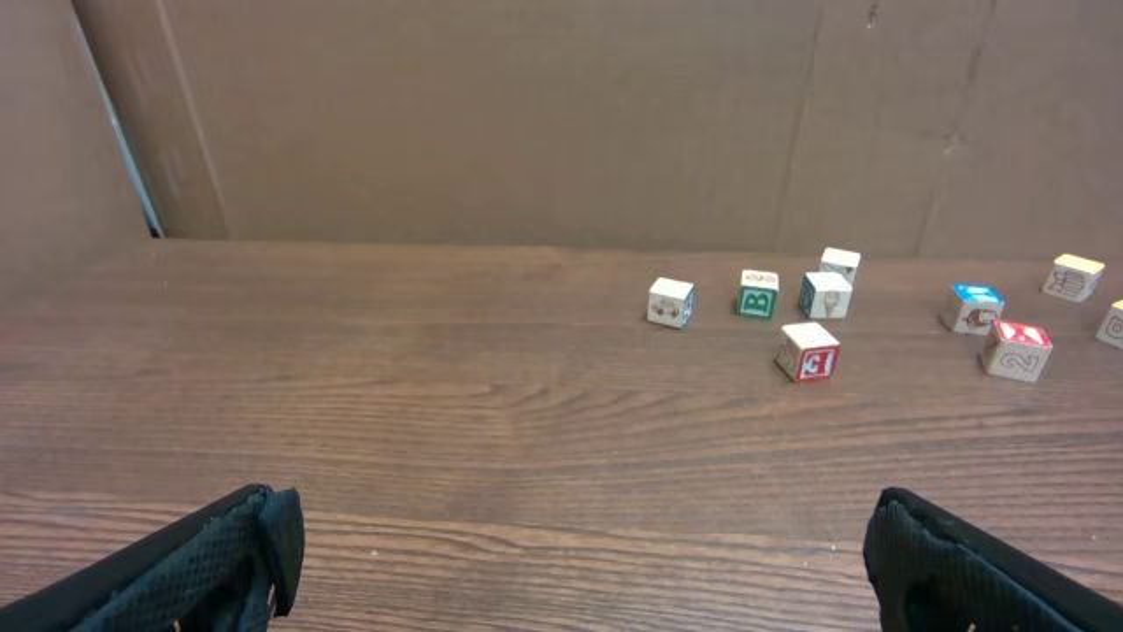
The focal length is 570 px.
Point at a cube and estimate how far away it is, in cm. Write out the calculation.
Location: (809, 348)
Edges: (808, 323), (808, 381)
Span in the image = 381 - 323 = 58 px
Real span: about 4.2 cm
Distance from the camera = focal length * real span / span in the image = 570 * 4.2 / 58 = 41.3 cm
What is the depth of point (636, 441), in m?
0.356
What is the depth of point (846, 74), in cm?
52.6
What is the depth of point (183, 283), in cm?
56.0
